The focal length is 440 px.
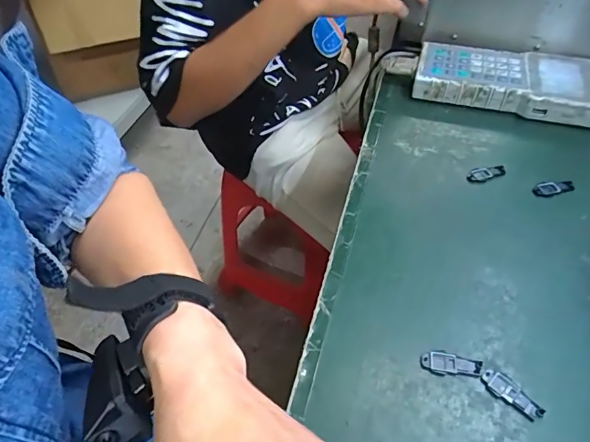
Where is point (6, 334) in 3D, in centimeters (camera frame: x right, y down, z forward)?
(-12.8, 5.0, 19.9)

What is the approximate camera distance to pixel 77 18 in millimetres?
1449

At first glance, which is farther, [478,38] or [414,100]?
[478,38]

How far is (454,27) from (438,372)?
507 millimetres

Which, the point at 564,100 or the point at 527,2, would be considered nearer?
the point at 564,100

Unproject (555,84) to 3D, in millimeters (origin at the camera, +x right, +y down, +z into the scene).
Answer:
(290, -152, 493)

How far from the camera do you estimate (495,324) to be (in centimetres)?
33.3

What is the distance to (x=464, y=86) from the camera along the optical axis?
50.0 centimetres

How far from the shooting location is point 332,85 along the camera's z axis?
2.510 ft

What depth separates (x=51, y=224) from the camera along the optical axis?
0.957 ft

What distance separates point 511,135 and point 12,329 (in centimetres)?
48.2

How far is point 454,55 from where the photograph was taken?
1.739 ft

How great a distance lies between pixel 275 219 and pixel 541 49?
89.0cm

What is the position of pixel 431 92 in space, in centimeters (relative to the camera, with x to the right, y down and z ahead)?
(15.8, -14.9, 51.4)

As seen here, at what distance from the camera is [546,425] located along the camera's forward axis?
28.2 centimetres

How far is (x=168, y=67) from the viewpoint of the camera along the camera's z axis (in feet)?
1.886

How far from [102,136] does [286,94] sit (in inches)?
17.11

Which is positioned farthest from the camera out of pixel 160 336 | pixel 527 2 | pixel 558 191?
pixel 527 2

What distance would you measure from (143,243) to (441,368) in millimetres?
223

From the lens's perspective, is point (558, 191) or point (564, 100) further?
point (564, 100)

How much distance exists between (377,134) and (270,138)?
0.863 feet

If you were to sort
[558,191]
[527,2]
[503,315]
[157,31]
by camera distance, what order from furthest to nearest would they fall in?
1. [157,31]
2. [527,2]
3. [558,191]
4. [503,315]

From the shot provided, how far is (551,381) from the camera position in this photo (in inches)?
11.81
